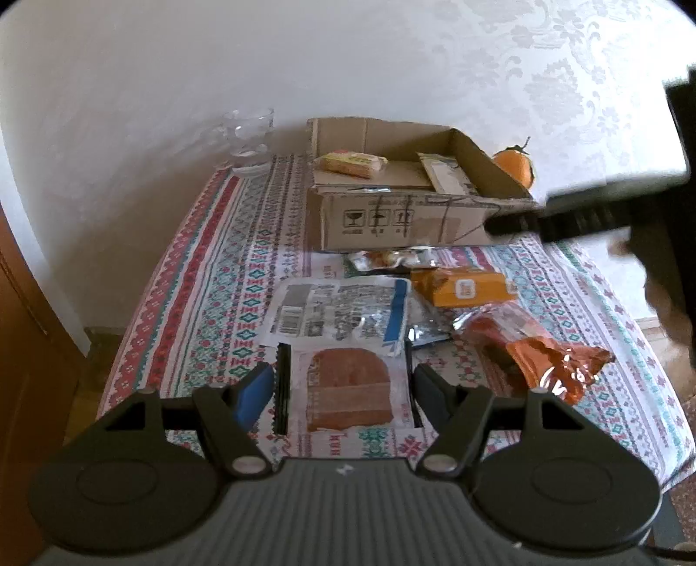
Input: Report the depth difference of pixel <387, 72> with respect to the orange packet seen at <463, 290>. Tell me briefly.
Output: It's 18.5 cm deeper.
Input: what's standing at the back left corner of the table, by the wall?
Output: a clear glass dish
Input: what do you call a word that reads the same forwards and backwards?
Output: a palindrome
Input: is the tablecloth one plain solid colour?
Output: no, it's patterned
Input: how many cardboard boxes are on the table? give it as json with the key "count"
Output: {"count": 1}
